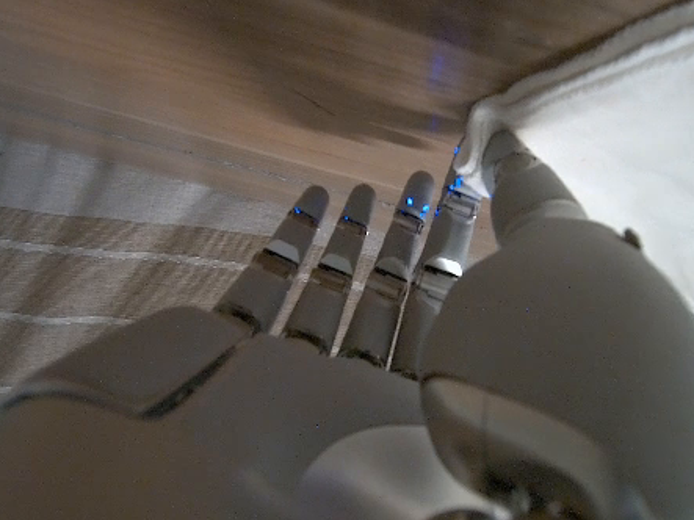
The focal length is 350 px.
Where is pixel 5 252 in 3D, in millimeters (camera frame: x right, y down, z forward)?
(-540, -8, 659)

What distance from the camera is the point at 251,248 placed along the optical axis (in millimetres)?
630

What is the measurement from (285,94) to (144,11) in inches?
1.94

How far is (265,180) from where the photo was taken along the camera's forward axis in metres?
0.359

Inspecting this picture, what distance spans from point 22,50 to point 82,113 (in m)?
0.116

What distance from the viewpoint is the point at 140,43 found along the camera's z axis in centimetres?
15.2

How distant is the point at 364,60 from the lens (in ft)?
0.370

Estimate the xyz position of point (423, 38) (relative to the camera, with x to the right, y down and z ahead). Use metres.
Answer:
(0.022, -0.056, 0.095)

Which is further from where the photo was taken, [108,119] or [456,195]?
[108,119]

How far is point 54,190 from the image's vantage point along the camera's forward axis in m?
0.659

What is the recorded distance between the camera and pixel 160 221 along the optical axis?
0.645 metres

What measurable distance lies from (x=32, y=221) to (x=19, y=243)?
3.8cm

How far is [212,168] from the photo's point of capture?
396mm

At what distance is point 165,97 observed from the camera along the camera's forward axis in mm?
209

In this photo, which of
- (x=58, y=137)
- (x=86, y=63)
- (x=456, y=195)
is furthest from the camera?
(x=58, y=137)

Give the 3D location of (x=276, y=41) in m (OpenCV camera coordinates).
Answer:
(-0.021, -0.065, 0.120)

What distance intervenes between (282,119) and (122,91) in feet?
0.337

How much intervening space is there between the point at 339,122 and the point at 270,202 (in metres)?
0.381

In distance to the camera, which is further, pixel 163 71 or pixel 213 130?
pixel 213 130

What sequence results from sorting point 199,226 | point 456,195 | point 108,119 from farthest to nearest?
1. point 199,226
2. point 108,119
3. point 456,195

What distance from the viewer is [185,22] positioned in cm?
12.8

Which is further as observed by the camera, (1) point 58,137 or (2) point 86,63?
(1) point 58,137
